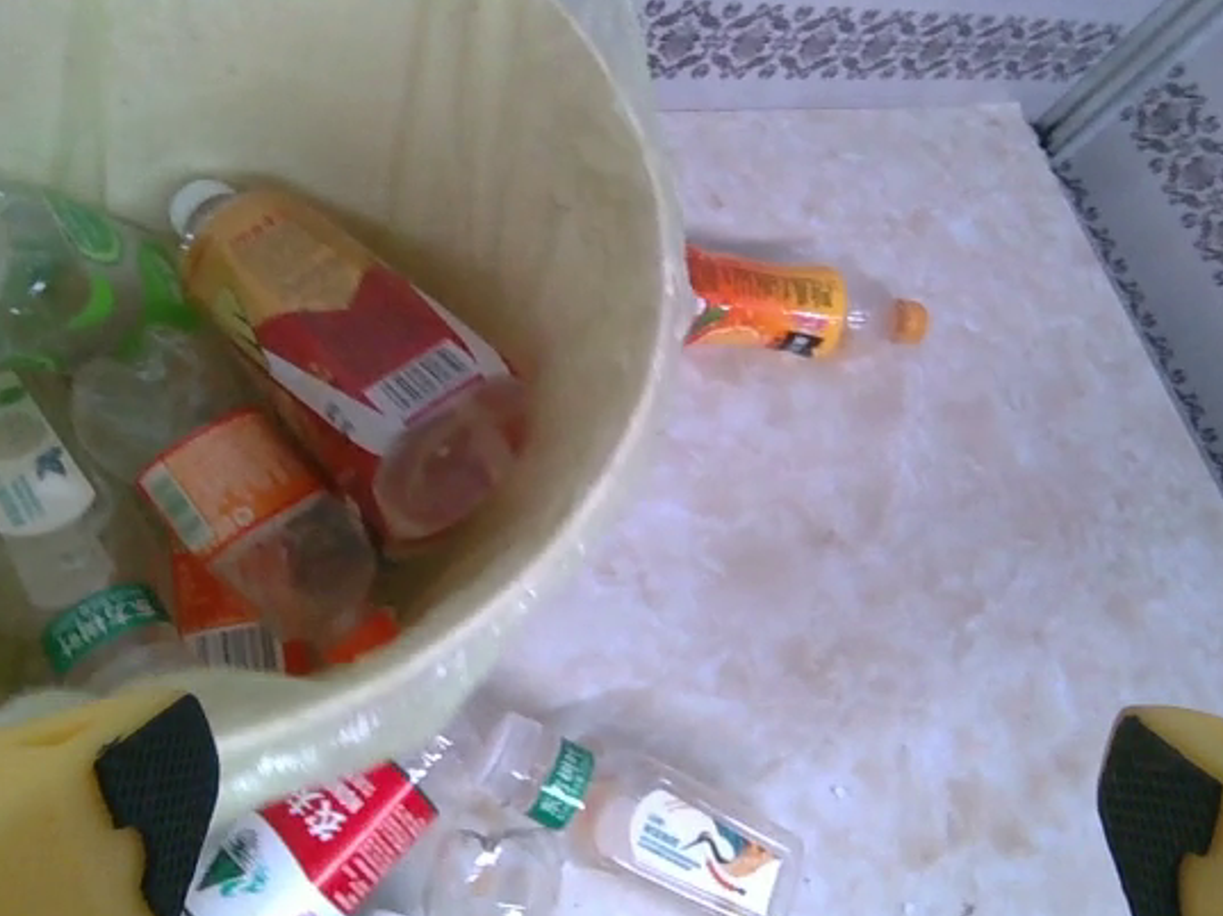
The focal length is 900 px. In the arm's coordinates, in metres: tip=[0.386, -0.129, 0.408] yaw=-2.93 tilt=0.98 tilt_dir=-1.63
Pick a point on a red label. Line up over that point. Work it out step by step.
Red label: pixel (349, 830)
Going straight down, the gripper lands at: (356, 836)
Offset right in the image ≈ -0.003 m
Offset up in the image ≈ 0.003 m
Image right, in the arm's axes = (cos(yaw), sin(yaw)) = (cos(-2.93), sin(-2.93)) = (-0.978, -0.210)
Image up, in the arm's axes = (-sin(yaw), cos(yaw)) = (0.210, -0.978)
Move = offset right × image right + offset up × image up = -0.003 × (-0.978, -0.210) + 0.003 × (0.210, -0.978) = (0.004, -0.002) m
Goal = tip + move = (0.386, -0.129) + (0.004, -0.002) = (0.390, -0.131) m
Length of the move = √(0.004² + (-0.002)²) = 0.004 m
Lined up already (within 0.02 m)? 0.004 < 0.02, so yes
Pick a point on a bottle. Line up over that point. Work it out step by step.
Bottle: pixel (395, 395)
Going straight down, the gripper lands at: (356, 836)
Offset right in the image ≈ -0.021 m, after correcting for the viewing angle (in raw pixels, the point is right of the landing spot)
Offset up in the image ≈ 0.127 m
Image right, in the arm's axes = (cos(yaw), sin(yaw)) = (cos(-2.93), sin(-2.93)) = (-0.978, -0.210)
Image up, in the arm's axes = (-sin(yaw), cos(yaw)) = (0.210, -0.978)
Move = offset right × image right + offset up × image up = -0.021 × (-0.978, -0.210) + 0.127 × (0.210, -0.978) = (0.047, -0.120) m
Goal = tip + move = (0.386, -0.129) + (0.047, -0.120) = (0.433, -0.249) m
Length of the move = √(0.047² + (-0.120)²) = 0.129 m
Lined up already (within 0.02 m)? 0.129 ≥ 0.02, so no
